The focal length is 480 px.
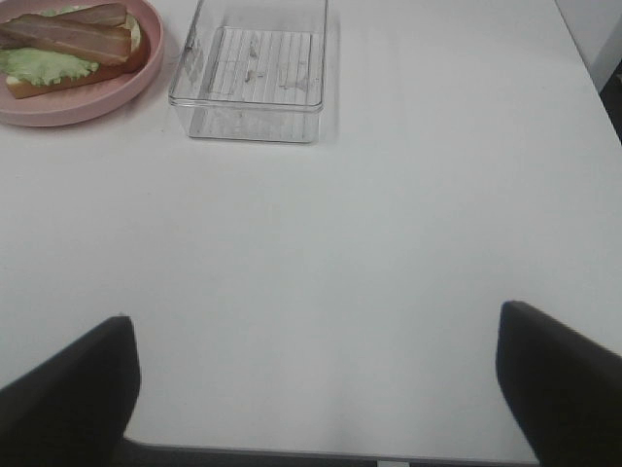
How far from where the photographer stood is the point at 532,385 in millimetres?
105

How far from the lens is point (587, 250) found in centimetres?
38.7

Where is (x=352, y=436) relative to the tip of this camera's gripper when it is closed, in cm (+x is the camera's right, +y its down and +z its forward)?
(2.6, 10.6, 18.5)

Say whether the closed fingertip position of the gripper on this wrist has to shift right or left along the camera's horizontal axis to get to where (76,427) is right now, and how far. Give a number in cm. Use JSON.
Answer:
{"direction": "left", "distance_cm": 4.4}

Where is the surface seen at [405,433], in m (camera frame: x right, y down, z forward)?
(0.059, 0.136, 0.307)

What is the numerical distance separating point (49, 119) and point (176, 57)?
0.15 m

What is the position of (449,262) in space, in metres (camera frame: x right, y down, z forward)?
(0.107, 0.035, 0.378)

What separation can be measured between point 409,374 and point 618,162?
0.28 meters

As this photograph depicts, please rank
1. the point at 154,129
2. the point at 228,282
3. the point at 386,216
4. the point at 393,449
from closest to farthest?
1. the point at 393,449
2. the point at 228,282
3. the point at 386,216
4. the point at 154,129

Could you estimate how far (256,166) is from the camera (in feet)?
1.41

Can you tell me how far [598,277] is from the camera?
37.3 cm

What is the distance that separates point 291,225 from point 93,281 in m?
0.15

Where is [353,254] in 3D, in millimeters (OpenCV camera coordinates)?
(33, 30, 380)

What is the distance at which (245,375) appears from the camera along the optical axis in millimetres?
325

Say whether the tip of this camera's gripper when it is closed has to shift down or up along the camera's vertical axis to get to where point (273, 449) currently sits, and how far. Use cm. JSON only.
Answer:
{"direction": "down", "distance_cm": 11.1}

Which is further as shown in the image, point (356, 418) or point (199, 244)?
point (199, 244)

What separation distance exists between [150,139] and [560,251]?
36.2 centimetres

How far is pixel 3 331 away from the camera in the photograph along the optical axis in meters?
0.34

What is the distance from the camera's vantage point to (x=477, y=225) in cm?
39.9

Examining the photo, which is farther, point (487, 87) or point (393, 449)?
point (487, 87)

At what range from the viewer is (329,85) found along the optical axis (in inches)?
19.53

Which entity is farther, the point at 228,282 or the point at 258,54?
the point at 258,54

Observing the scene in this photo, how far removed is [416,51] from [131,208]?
339mm

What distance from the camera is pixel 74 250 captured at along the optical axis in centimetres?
37.8

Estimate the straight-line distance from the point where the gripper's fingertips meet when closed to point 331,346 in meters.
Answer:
0.23

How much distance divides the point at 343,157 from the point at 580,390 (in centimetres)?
36.2

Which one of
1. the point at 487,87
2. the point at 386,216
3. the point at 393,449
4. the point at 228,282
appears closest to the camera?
the point at 393,449
